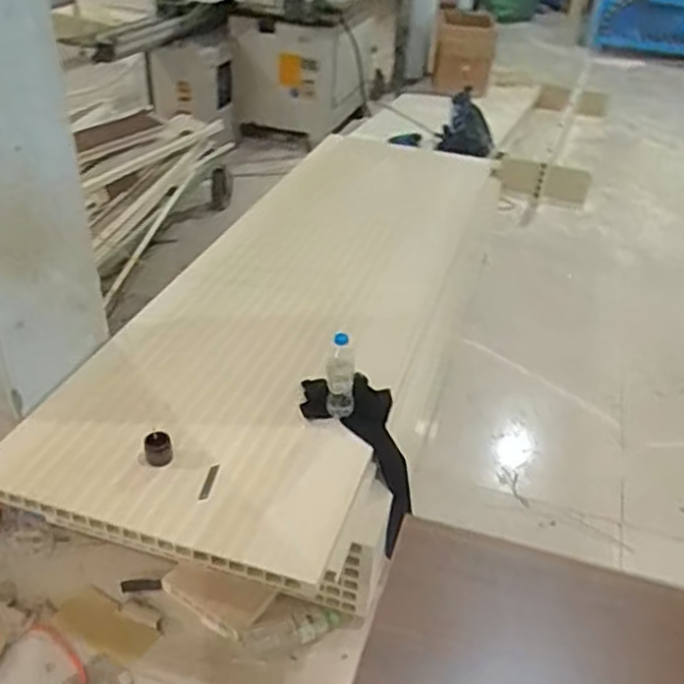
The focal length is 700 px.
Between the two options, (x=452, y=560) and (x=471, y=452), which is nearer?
(x=452, y=560)

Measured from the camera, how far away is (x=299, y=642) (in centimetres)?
154.8

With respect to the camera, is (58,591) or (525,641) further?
(58,591)

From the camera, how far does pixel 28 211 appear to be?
1442mm

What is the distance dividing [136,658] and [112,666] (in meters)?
0.05

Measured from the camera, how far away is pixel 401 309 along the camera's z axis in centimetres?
208.0

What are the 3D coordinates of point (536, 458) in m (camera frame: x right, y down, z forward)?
(0.607, 0.364, 2.182)

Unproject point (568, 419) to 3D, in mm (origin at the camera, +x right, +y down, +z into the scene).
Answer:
(763, 261, 2361)

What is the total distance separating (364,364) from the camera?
188.3 cm

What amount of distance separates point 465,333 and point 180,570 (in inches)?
51.10

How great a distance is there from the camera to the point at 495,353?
250.1 centimetres

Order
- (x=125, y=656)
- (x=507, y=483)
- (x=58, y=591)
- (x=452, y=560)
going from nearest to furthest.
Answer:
(x=452, y=560) < (x=125, y=656) < (x=58, y=591) < (x=507, y=483)

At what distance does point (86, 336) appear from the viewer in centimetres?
171.7

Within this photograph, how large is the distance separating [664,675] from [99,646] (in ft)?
4.56

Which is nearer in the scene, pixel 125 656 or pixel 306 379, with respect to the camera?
pixel 125 656

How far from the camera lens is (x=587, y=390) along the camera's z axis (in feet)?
8.03

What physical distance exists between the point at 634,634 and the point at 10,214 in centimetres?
134.4

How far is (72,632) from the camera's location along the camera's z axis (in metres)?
1.56

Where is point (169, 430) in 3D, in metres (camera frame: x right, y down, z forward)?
(-0.385, 0.199, 1.563)

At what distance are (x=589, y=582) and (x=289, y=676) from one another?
1.14 m

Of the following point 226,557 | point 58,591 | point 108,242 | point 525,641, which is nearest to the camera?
point 525,641

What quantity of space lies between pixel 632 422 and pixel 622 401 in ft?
0.31

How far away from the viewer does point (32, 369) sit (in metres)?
1.64
